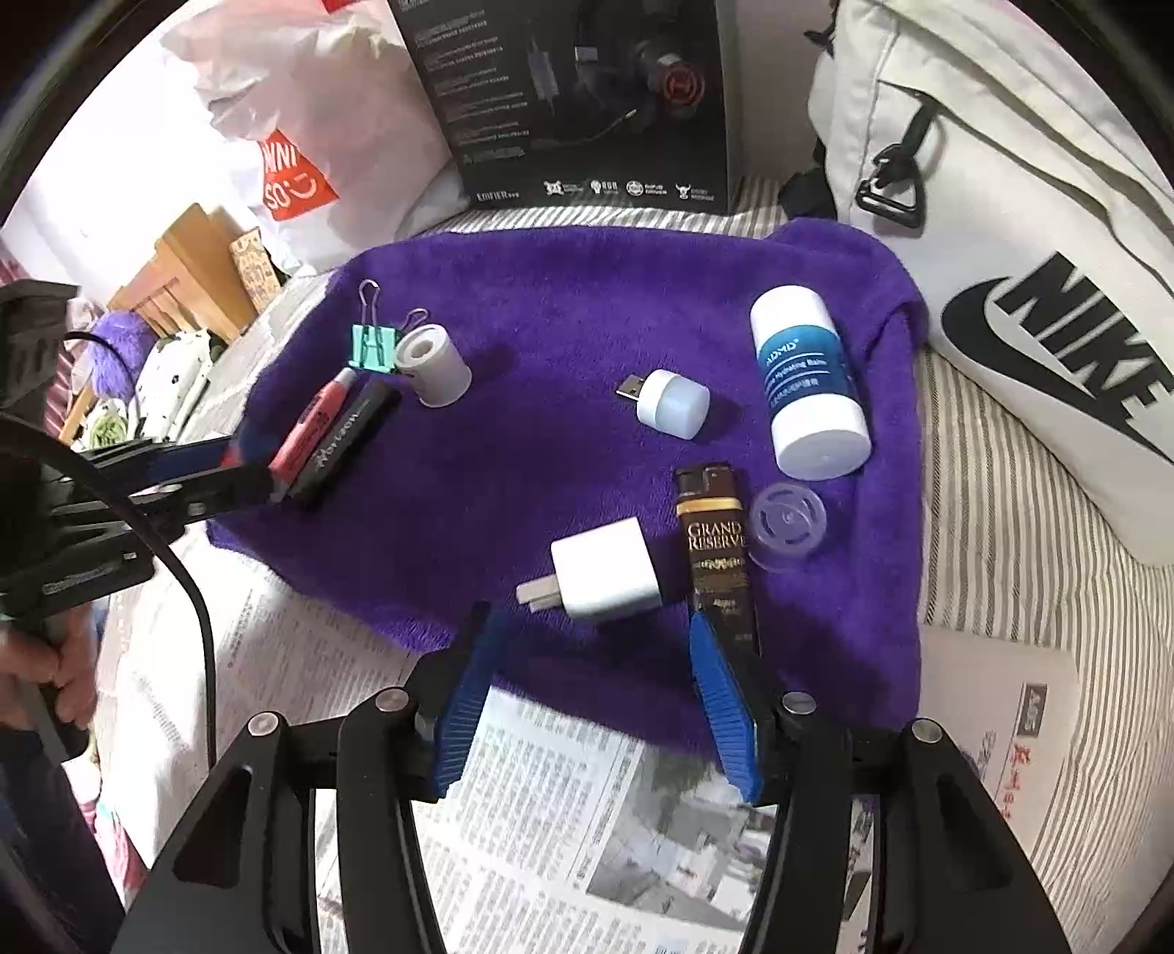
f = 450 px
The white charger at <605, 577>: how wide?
2.8 centimetres

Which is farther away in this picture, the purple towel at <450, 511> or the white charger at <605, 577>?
The purple towel

